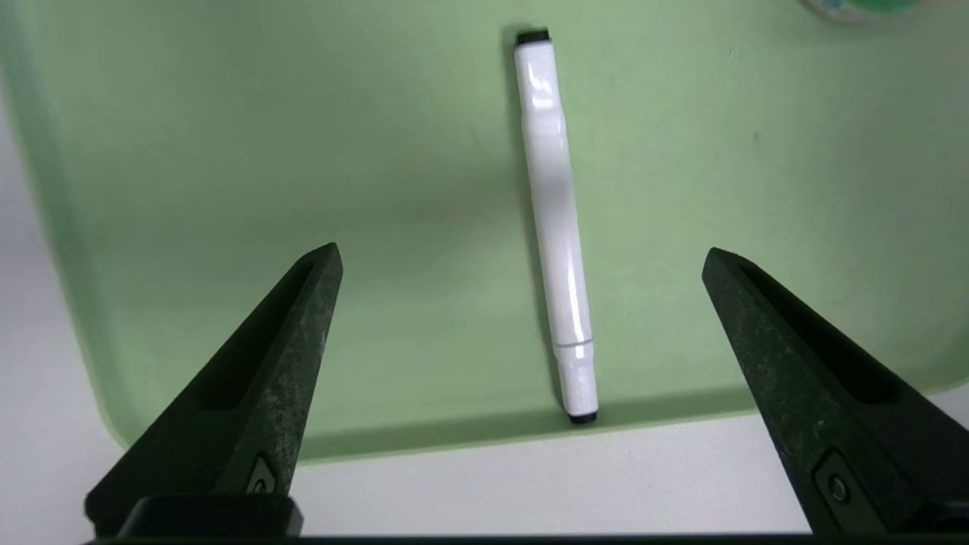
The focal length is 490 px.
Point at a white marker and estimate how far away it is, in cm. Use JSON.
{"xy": [556, 228], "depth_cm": 18.2}
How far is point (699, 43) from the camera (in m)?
0.185
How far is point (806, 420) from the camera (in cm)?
8.4
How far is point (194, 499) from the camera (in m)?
0.059
